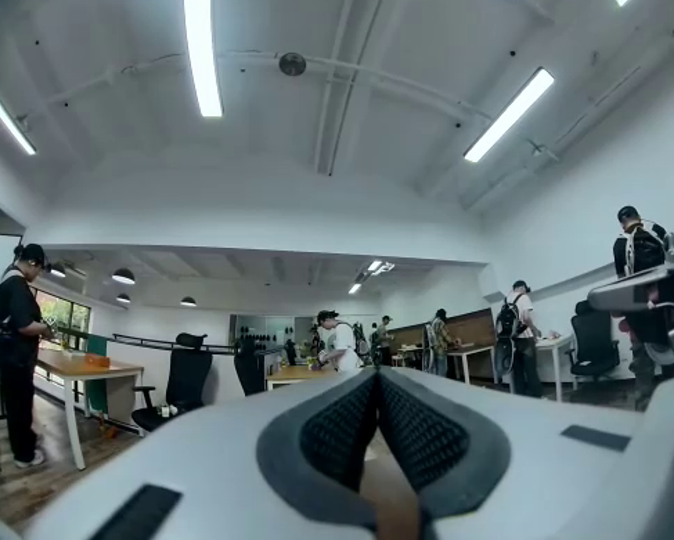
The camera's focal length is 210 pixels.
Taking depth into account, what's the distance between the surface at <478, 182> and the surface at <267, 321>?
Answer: Somewhere around 554 centimeters.
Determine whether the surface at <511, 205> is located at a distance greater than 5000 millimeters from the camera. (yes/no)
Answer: no
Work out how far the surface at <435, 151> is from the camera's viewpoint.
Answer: It's about 245 centimeters away.
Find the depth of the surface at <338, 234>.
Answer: 263 centimeters, roughly.
